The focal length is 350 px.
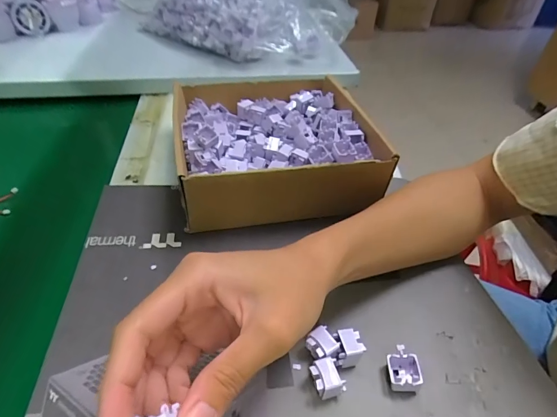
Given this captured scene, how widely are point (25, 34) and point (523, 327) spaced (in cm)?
93.4

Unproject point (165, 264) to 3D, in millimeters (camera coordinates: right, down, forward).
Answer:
(-100, 49, 312)

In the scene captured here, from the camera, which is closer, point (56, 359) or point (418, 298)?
point (56, 359)

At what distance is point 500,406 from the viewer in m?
0.249

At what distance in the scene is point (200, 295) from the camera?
0.578ft

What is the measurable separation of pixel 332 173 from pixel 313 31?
378 mm

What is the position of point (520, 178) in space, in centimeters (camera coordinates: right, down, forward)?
(21.1, -2.7, 31.6)

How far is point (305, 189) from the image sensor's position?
1.084 ft

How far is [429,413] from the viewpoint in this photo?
0.793 feet

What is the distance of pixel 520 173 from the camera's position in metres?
0.314

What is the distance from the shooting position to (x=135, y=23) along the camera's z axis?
672 mm

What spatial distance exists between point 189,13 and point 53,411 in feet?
1.924

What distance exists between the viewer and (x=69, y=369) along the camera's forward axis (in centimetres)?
24.0

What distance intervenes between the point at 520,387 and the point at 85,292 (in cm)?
33.5

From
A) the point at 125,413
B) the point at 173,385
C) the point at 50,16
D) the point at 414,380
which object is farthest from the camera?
the point at 50,16

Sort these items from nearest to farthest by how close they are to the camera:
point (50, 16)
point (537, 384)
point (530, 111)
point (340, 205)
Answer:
point (537, 384) → point (340, 205) → point (50, 16) → point (530, 111)

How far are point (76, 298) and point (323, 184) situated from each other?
23.1 centimetres

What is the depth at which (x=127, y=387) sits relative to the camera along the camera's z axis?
0.489 ft

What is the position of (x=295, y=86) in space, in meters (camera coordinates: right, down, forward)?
(0.023, -0.168, 0.485)

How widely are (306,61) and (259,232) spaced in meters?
0.397

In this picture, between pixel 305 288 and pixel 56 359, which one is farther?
pixel 56 359

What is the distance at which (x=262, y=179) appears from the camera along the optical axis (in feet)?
1.010

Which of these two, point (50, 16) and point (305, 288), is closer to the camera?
point (305, 288)
